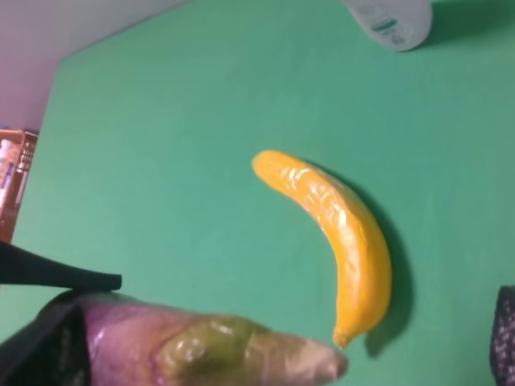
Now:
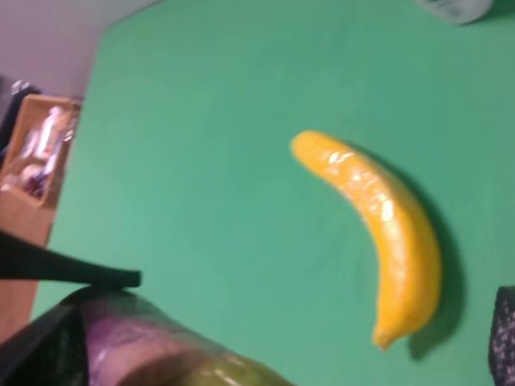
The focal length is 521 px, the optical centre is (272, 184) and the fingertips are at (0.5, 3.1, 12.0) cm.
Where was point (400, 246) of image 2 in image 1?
[355, 251]
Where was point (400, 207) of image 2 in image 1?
[353, 216]
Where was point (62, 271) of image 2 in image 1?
[53, 275]
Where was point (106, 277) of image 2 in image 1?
[93, 279]
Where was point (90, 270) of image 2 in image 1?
[78, 273]
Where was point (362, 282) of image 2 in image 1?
[322, 289]
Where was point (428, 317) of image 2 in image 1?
[381, 315]
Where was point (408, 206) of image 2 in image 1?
[361, 215]
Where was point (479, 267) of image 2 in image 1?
[424, 268]
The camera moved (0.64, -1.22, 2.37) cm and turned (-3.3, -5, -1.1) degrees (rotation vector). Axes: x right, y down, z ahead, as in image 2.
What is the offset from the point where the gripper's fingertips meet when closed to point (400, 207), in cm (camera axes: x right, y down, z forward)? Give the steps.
Match in image 1: (353, 216)
Lens distortion: small
Without the rotation = (353, 216) rotated by (3.3, 5, 1.1) degrees = (400, 188)
Parallax in y = 188 − 207 = -19 px
Pixels from centre = 188 − 184 = 4 px
Depth = (focal length × move down − pixels from centre × move ahead) ÷ parallax = (521 × (-1.22) − 4 × 2.37) ÷ (-19) = (-635.62 − 9.48) ÷ (-19) = -645.1 ÷ (-19) = 34.0 cm
Right of the camera = (x − centre x) × depth ÷ focal length = (400 − 272) × 34.0 ÷ 521 = 8.4 cm
Down from the camera = (y − centre y) × depth ÷ focal length = (207 − 184) × 34.0 ÷ 521 = 1.5 cm
From the fingertips = (right, down, depth) − fingertips = (8.4, 1.5, 34.0) − (0.5, 3.1, 12.0) = (7.9, -1.6, 22.0) cm
Would closing now pinch that exact spot? no
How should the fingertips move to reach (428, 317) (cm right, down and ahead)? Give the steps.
Match in image 1: (381, 315)
Lens distortion: small
Without the rotation = (381, 315) rotated by (3.3, 5, 1.1) degrees = (425, 289)
Parallax in y = 289 − 317 = -28 px
Pixels from centre = 289 − 184 = 105 px
Depth = (focal length × move down − pixels from centre × move ahead) ÷ parallax = (521 × (-1.22) − 105 × 2.37) ÷ (-28) = (-635.62 − 248.85) ÷ (-28) = -884.47 ÷ (-28) = 31.6 cm
Right of the camera ≈ 9.4 cm
Down from the camera ≈ 7.9 cm
From the fingertips = (right, down, depth) − fingertips = (9.4, 7.9, 31.6) − (0.5, 3.1, 12.0) = (8.9, 4.8, 19.6) cm
Would closing now pinch that exact spot? no
